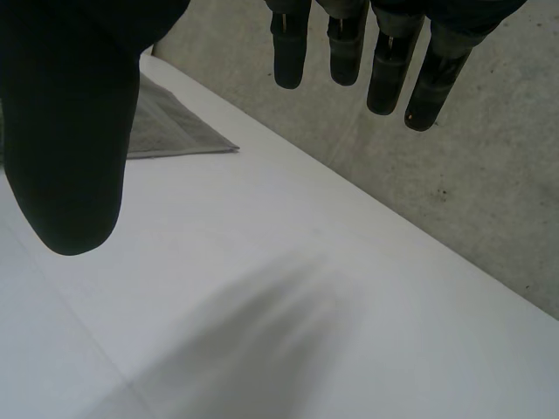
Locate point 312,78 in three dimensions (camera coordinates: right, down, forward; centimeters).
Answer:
(7.1, -25.2, 67.7)

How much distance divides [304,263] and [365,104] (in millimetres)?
386

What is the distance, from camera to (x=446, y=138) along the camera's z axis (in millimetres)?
567

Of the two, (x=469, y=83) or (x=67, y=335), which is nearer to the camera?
(x=67, y=335)

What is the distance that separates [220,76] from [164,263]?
24.62 inches

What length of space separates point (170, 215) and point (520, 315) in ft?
1.634

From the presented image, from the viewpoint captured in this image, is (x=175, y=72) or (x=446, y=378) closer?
(x=446, y=378)

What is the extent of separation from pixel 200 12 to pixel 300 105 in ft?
1.138

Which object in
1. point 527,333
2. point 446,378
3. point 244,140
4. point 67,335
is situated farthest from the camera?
point 244,140

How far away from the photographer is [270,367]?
9.50 inches

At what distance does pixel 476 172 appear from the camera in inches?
21.80

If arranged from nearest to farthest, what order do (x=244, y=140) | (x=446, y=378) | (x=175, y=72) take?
(x=446, y=378) < (x=244, y=140) < (x=175, y=72)

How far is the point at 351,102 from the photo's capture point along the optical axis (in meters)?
0.644

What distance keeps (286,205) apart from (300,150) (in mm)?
281

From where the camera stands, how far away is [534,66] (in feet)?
1.598

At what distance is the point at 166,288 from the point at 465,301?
388 millimetres

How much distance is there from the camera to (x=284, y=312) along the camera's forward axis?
29.3 cm

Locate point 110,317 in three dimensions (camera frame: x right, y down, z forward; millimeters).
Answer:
(-108, 72, 222)

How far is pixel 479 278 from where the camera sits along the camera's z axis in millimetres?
541

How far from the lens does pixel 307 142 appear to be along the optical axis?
0.710 metres

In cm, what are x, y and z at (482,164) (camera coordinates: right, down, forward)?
(33.0, -6.7, 54.6)

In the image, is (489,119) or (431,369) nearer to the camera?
(431,369)

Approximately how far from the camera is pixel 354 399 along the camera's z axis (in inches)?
9.84
